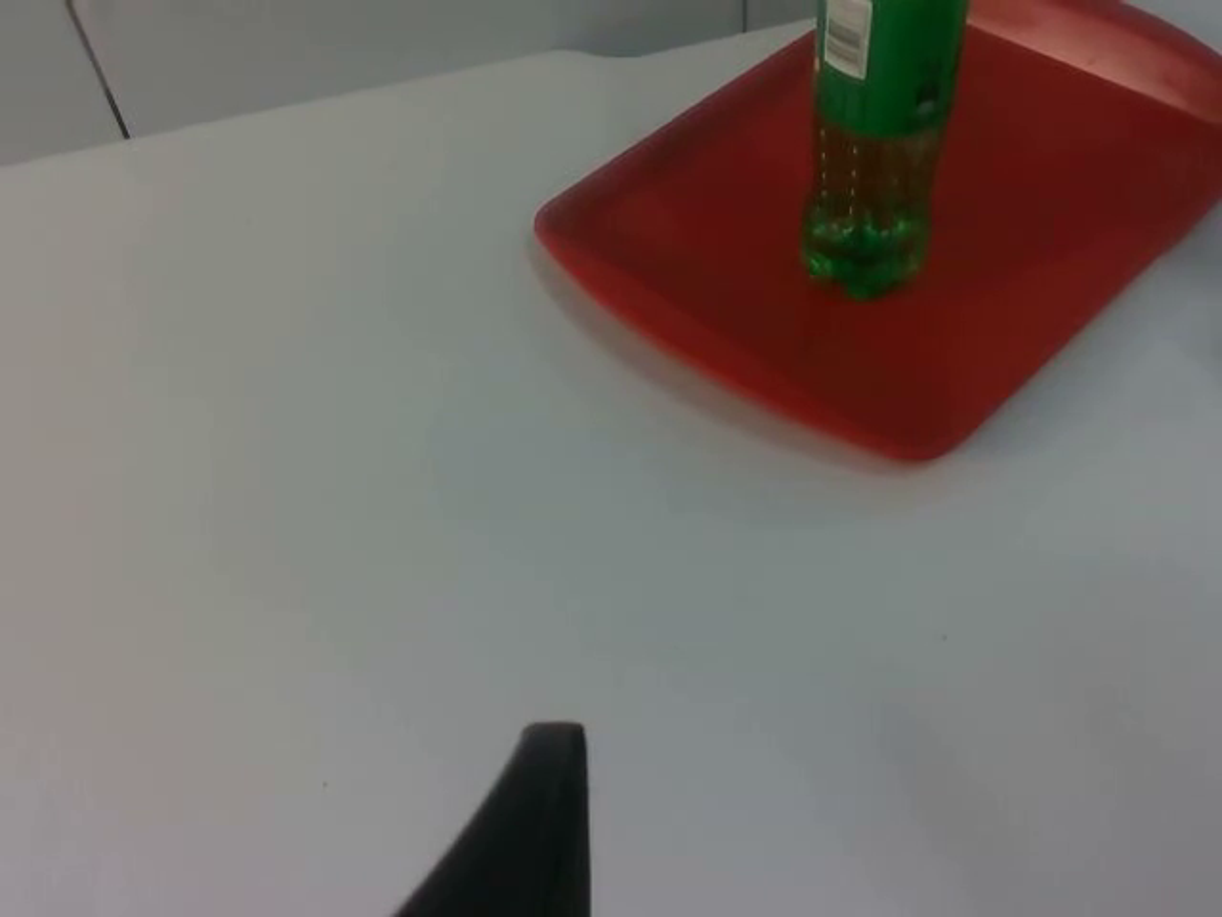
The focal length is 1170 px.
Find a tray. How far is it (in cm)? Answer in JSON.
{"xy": [1083, 142], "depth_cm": 65.6}
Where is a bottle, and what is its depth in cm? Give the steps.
Location: (888, 52)
Opposite edges: (817, 143), (939, 150)
Size in pixels = sqrt((939 - 817)**2 + (150 - 143)**2) = 122 px
Physical size ~ 5.4 cm
Distance from the camera = focal length * physical size / size in pixels = 1170 * 5.4 / 122 = 51.8 cm
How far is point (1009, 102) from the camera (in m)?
0.685
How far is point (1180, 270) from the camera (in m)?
0.588
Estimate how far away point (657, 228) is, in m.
0.626
